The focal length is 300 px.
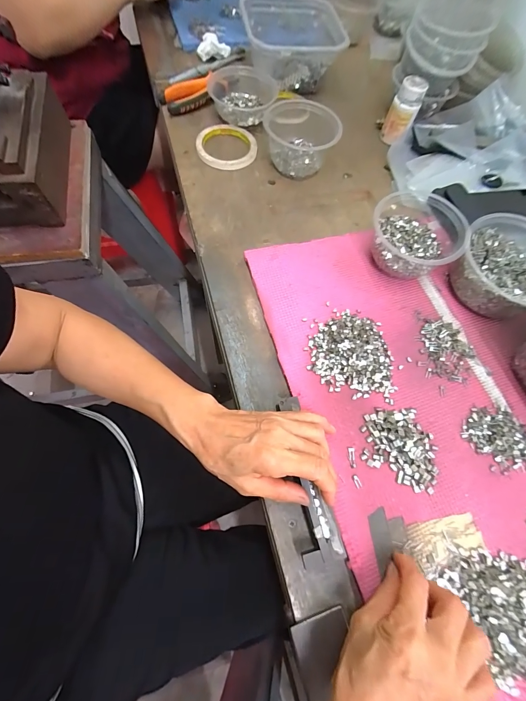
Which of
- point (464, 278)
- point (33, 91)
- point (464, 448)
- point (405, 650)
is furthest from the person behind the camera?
point (33, 91)

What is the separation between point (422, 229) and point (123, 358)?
409 mm

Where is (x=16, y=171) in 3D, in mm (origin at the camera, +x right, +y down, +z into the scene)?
(-315, -228, 385)

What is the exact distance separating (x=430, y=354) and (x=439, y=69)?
1.536ft

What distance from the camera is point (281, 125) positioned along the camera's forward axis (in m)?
0.532

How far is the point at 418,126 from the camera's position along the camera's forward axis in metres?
0.540

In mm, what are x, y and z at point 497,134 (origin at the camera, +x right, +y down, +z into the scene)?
(418, -385, 535)

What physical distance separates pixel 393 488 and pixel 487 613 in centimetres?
11.9

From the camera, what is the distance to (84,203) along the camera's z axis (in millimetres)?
481

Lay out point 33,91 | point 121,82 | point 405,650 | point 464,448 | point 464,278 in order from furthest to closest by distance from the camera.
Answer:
point 121,82 → point 33,91 → point 464,278 → point 464,448 → point 405,650

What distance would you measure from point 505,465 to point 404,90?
561mm

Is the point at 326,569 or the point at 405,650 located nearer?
the point at 405,650

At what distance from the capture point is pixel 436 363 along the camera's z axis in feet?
1.193

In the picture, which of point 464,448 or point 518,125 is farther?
point 518,125

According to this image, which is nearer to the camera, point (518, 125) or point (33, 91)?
point (33, 91)

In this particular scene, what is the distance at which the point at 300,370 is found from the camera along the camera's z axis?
35.0cm

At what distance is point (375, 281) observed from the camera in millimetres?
409

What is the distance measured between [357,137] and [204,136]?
275 mm

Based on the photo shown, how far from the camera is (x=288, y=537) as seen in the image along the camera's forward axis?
29.3 cm

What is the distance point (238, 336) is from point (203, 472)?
0.332 metres

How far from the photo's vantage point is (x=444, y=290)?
1.342ft

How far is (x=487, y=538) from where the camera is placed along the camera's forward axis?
0.295 meters

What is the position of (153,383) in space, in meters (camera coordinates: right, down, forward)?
(-0.109, 0.033, 0.299)
